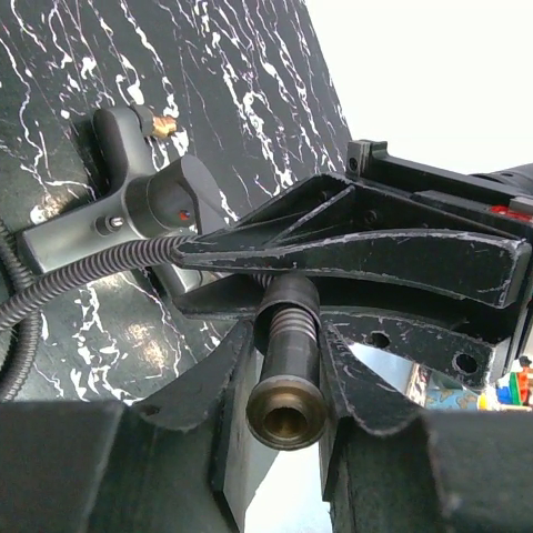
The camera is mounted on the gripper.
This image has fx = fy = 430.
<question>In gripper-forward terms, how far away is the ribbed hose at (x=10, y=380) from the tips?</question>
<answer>4.7 cm</answer>
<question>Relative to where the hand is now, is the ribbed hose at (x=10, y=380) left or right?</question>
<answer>left</answer>
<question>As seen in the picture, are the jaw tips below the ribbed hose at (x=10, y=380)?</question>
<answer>no</answer>
